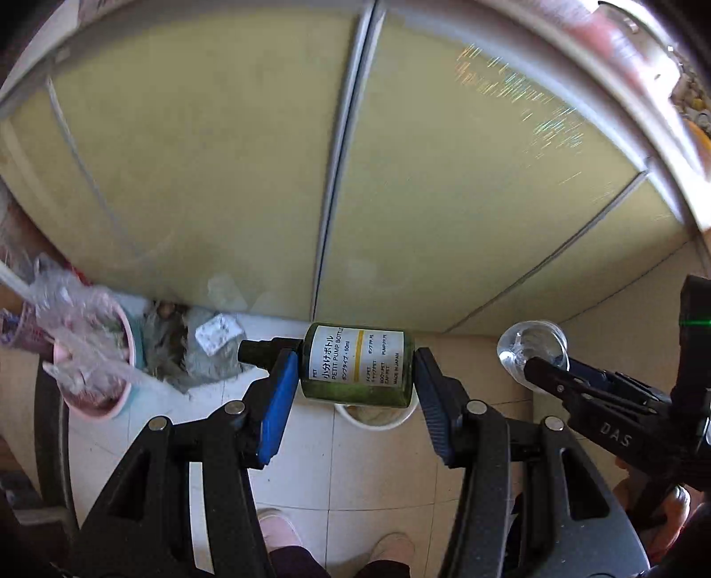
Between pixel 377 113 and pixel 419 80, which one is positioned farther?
pixel 377 113

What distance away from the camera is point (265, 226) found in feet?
1.097

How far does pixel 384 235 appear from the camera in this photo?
0.346 metres

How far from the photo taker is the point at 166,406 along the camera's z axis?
0.528 metres

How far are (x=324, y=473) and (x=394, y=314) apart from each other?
426mm

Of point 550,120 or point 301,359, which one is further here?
point 550,120

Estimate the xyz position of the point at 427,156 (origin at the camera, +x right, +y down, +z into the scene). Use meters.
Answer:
(0.067, -0.121, 0.227)

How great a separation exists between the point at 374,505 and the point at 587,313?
736mm

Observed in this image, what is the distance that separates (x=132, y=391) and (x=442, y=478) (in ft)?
2.693

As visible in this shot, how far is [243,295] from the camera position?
0.539 meters

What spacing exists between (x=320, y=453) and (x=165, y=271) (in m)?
0.536

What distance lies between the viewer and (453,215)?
30.1cm

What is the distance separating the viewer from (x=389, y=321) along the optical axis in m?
0.649

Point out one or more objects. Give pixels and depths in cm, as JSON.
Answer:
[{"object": "round white bin", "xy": [378, 415], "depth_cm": 55.0}, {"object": "tiled floor", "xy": [381, 471], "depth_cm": 56.7}]

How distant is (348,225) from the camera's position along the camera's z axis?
32.8 centimetres

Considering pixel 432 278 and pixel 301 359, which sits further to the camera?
pixel 432 278

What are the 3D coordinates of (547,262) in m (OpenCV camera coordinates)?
(0.319, -0.040, 0.373)

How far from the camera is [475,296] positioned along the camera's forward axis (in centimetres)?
50.2
